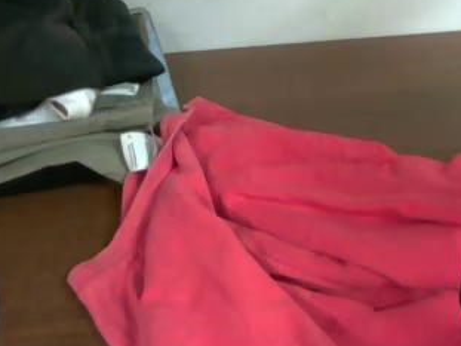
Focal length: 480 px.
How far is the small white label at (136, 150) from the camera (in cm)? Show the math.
Actual span ≈ 2.7 cm
Edges: (123, 153), (158, 146)
Span in pixels = √((158 − 123)² + (153 − 146)²) = 36 px
Distance = focal length × actual span ÷ span in pixels = 480 × 2.7 ÷ 36 = 36.0 cm
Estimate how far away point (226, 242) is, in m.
0.286
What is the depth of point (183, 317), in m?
0.255
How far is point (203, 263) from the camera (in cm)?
27.8
